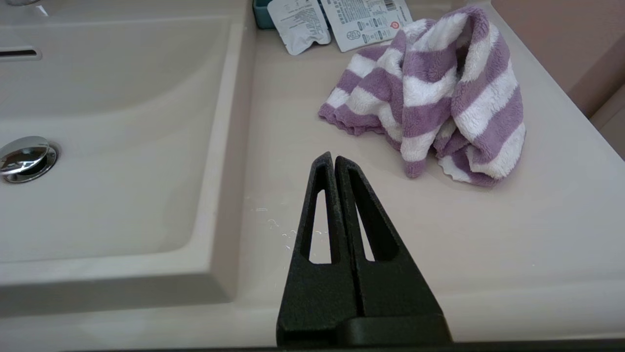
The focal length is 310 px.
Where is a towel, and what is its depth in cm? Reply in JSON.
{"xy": [429, 92], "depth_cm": 26.6}
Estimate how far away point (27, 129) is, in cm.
44.9
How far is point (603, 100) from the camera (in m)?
0.676
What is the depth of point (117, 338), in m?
0.233
